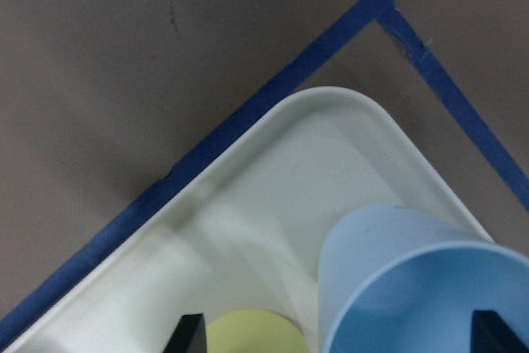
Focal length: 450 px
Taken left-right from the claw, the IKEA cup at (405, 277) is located 1.4 in right.
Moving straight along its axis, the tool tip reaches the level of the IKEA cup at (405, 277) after 2.0 in.
